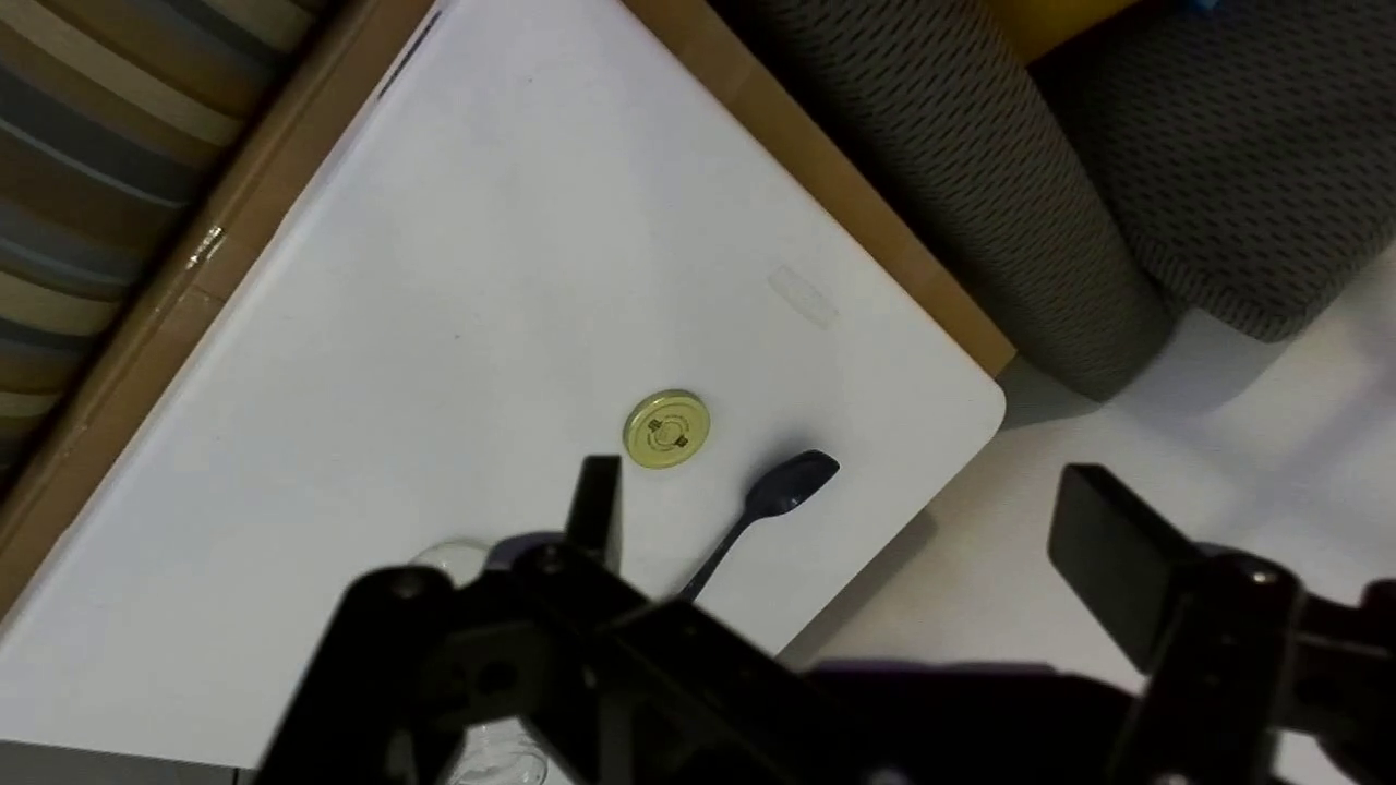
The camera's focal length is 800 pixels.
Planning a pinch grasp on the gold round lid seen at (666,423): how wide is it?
0.066 metres.
